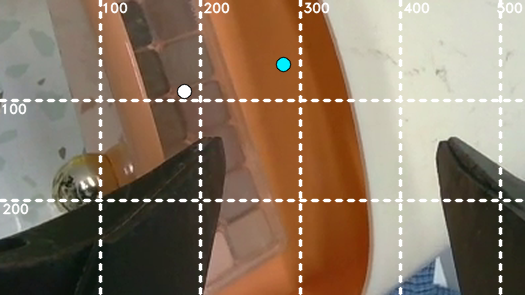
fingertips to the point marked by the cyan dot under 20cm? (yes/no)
yes
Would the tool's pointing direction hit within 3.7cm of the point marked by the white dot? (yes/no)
no
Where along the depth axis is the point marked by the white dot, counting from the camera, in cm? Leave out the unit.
21.4
